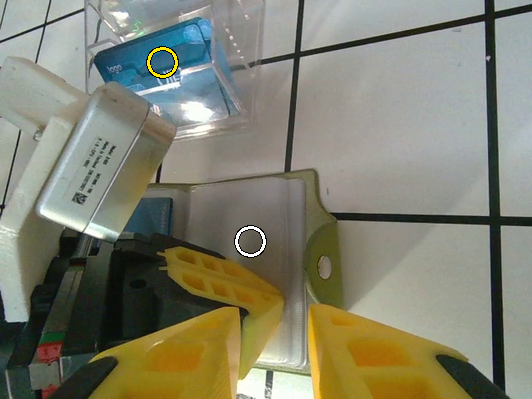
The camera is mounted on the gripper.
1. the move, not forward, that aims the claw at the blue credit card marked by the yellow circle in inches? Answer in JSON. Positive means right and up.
{"right_in": -2.5, "up_in": 2.4}
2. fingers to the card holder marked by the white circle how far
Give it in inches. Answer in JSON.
{"estimate_in": 3.5}
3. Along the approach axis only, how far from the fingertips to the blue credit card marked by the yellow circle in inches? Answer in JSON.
{"estimate_in": 5.7}
